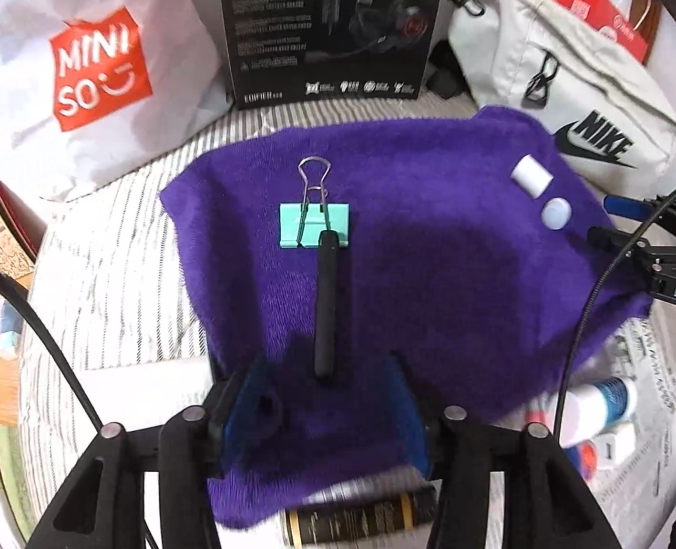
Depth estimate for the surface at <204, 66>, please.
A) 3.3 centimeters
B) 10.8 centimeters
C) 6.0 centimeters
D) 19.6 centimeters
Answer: D)
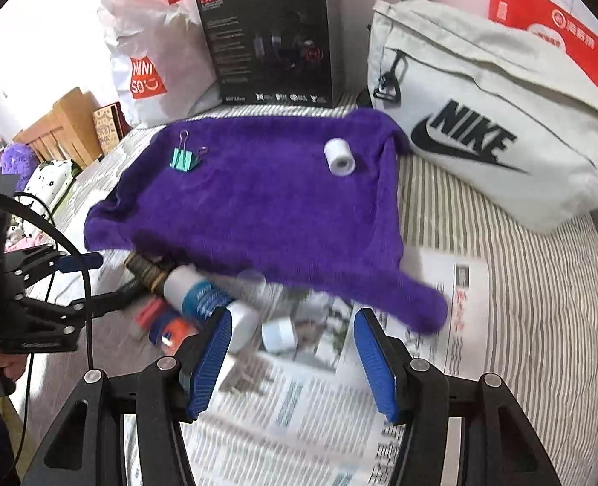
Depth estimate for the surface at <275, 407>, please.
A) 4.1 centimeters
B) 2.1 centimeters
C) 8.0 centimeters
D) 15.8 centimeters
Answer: D)
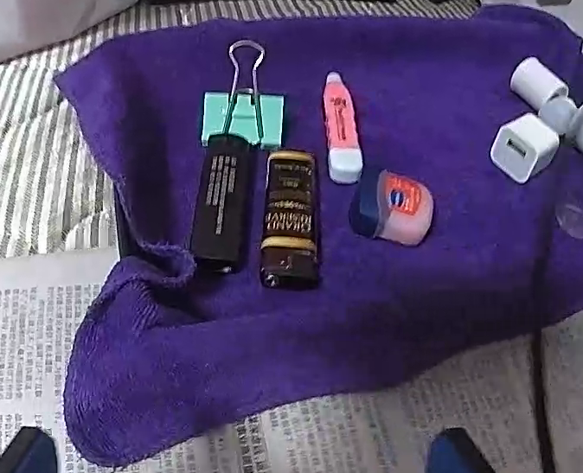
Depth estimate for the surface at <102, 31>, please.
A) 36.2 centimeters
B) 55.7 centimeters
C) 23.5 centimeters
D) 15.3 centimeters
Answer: A)
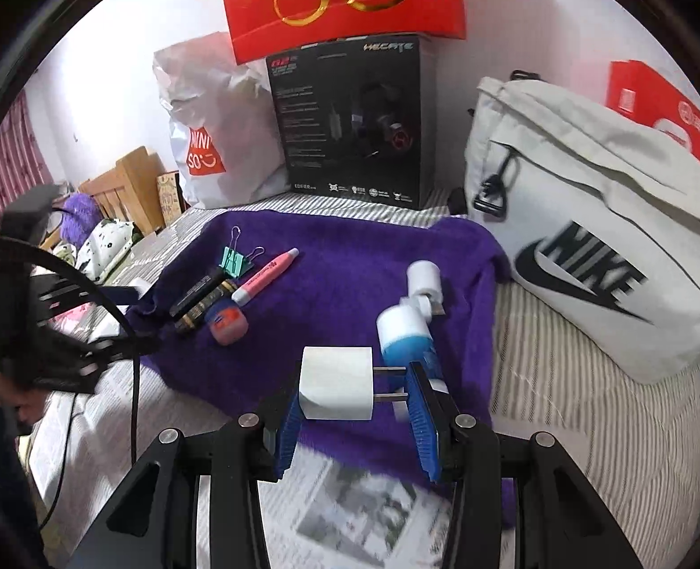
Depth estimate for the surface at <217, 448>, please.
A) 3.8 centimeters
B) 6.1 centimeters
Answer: B)
